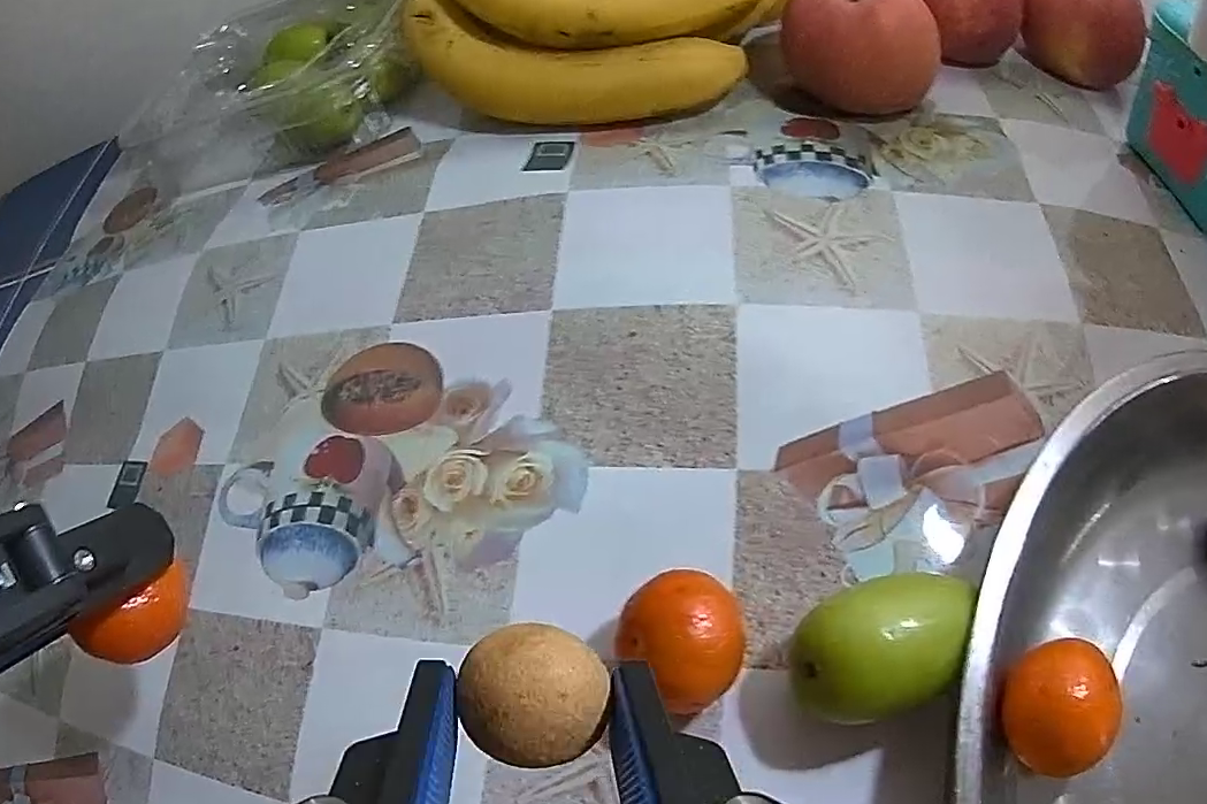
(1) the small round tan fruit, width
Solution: 25 mm, roughly.
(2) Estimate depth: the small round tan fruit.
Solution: About 110 mm.
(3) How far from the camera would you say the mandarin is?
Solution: Close to 131 mm.
